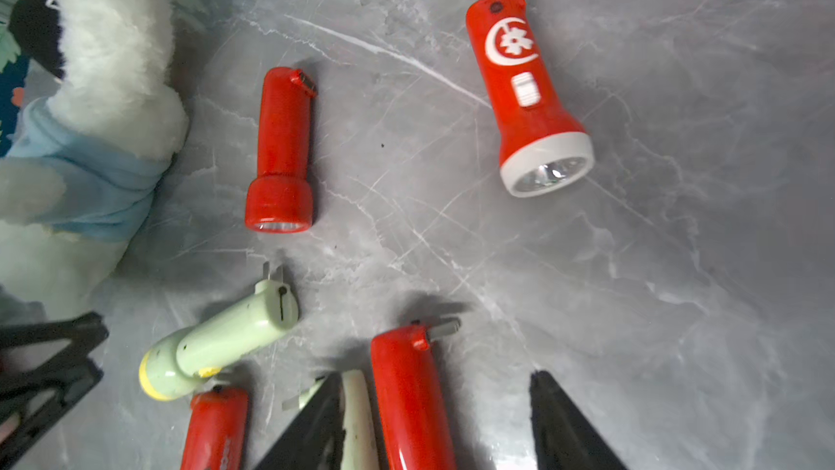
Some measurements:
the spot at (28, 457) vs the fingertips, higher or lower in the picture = lower
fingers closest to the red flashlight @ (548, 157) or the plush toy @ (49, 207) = the red flashlight
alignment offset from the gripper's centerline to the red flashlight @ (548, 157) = 0.057 m to the right / 0.035 m up
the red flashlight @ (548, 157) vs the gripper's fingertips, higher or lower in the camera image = higher
